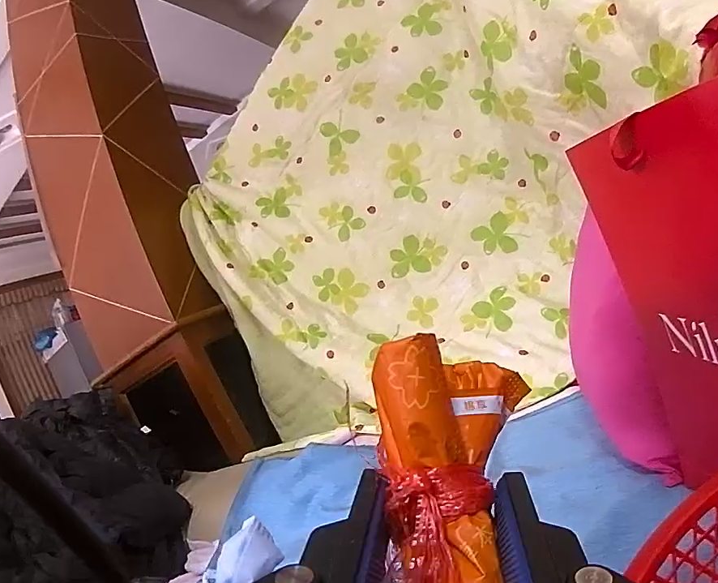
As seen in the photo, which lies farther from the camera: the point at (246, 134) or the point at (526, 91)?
The point at (246, 134).
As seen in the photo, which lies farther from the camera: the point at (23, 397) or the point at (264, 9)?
The point at (23, 397).
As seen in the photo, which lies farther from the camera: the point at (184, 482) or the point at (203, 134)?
The point at (203, 134).
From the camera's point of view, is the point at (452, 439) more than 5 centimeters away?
Yes.
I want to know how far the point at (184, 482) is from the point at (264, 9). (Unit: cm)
Approx. 329 centimeters.
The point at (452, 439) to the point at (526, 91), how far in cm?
Approx. 80 centimeters.
